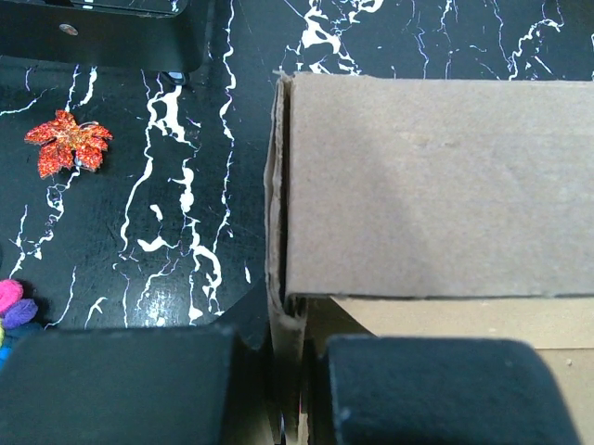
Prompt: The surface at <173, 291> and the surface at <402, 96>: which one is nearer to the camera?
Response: The surface at <402, 96>

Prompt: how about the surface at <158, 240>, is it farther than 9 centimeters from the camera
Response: Yes

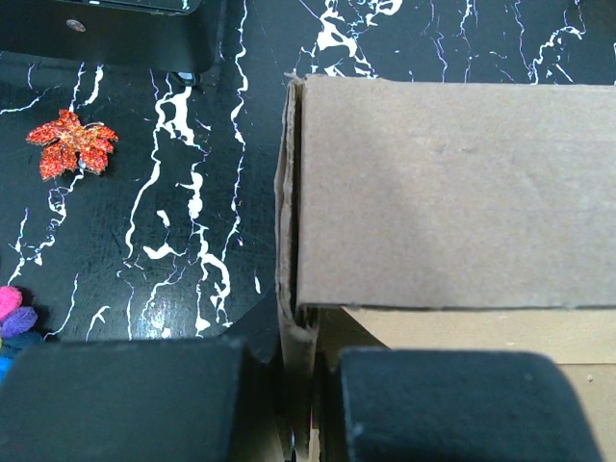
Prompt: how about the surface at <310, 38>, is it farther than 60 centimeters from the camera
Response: No

